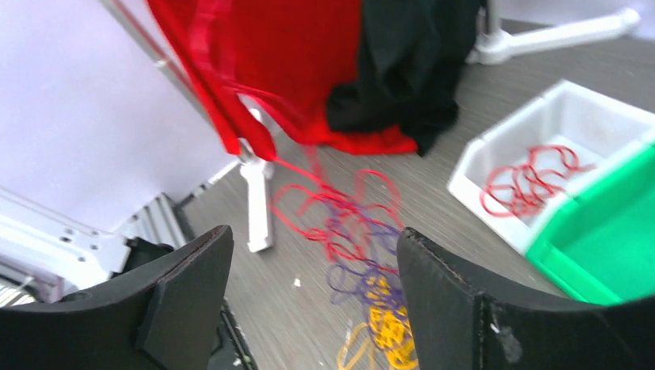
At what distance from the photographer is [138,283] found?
0.08m

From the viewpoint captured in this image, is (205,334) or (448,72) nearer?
(205,334)

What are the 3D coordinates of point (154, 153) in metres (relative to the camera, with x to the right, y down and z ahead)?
(-0.352, -0.063, 0.702)

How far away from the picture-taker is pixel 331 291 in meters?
0.46

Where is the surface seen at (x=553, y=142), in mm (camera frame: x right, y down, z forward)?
(294, -55, 460)

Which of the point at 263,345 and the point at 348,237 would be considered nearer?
the point at 263,345

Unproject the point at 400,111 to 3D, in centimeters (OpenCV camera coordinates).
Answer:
(11.1, -11.1, 53.5)

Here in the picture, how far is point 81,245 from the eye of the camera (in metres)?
0.38

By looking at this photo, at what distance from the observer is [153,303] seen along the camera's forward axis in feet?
0.26

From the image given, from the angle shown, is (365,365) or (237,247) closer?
(365,365)

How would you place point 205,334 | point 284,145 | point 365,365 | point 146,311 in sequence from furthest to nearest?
point 284,145, point 365,365, point 205,334, point 146,311

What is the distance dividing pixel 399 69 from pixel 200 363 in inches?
11.82

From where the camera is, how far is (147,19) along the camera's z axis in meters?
0.58

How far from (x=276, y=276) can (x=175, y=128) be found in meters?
0.39

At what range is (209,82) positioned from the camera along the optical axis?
429 millimetres

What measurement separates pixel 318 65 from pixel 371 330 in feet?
1.31

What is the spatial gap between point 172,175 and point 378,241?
1.629ft

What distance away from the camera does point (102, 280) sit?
38.7 cm

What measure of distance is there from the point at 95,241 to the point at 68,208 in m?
0.36

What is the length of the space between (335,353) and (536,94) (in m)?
0.47

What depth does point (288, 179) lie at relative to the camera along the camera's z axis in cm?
62.2

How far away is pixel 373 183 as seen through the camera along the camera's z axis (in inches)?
21.30

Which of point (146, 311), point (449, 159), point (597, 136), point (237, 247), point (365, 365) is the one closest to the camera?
point (146, 311)
